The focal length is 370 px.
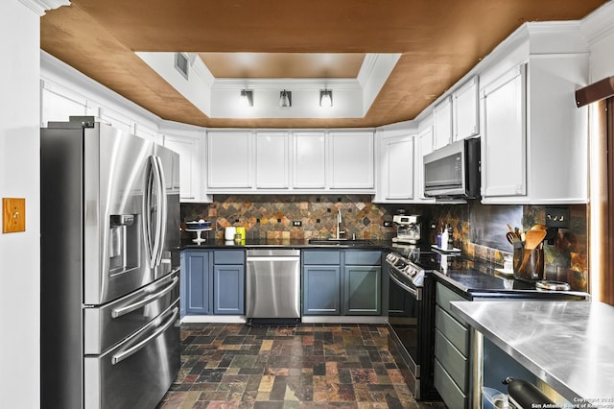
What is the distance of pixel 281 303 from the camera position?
13.8 feet

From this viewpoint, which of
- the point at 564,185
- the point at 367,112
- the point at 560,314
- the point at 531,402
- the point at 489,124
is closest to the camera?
the point at 531,402

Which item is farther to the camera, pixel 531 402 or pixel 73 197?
pixel 73 197

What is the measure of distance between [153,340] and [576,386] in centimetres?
225

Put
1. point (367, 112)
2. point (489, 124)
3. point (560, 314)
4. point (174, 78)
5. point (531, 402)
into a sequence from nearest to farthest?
point (531, 402) < point (560, 314) < point (489, 124) < point (174, 78) < point (367, 112)

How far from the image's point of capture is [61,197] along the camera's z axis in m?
1.81

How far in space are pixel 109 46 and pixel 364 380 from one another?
2936 mm

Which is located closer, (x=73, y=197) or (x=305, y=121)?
(x=73, y=197)

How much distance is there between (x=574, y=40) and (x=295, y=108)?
2.68m

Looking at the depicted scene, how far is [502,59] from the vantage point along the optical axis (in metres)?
2.23

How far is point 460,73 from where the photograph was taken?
2.63m

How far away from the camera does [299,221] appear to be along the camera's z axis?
4.91 m

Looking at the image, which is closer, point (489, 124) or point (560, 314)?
point (560, 314)

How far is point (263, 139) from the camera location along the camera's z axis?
15.0 ft

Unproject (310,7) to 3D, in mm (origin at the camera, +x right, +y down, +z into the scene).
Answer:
(16, -934, 1741)

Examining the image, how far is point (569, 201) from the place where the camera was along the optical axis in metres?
1.99

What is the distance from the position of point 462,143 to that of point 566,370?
181 centimetres

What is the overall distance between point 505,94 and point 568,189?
2.16 ft

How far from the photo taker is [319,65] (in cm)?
369

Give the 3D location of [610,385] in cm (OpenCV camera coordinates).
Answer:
(79, 47, 96)

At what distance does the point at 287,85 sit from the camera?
416 centimetres

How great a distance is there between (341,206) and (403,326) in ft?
7.03

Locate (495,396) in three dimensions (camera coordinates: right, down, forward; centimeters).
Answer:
(90, 92, 176)
